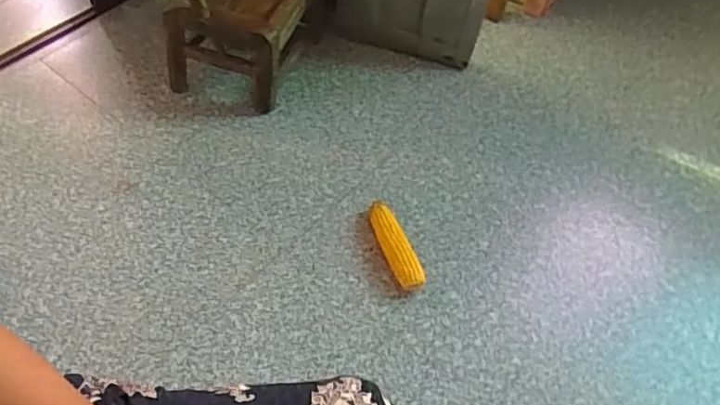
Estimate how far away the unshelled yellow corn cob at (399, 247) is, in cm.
107.1
